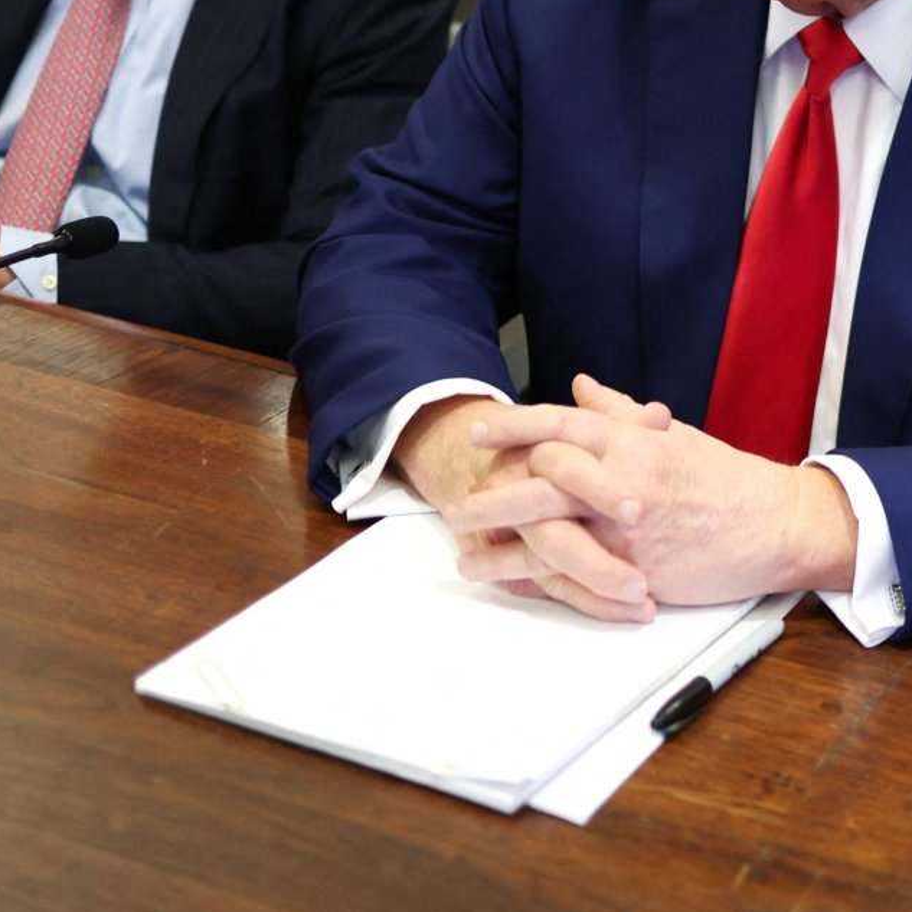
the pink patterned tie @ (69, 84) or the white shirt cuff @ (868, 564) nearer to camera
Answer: The white shirt cuff
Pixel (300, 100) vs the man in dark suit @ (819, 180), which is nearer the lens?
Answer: The man in dark suit @ (819, 180)
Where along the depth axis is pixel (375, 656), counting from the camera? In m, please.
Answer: Around 1.74 m
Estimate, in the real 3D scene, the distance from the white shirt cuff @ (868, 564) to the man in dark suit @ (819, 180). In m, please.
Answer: Around 0.34 m
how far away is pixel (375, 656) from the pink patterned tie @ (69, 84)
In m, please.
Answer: Around 0.92 m
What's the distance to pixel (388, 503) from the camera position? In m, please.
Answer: Around 1.89 m
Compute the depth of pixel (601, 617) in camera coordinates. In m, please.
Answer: Around 1.79 m
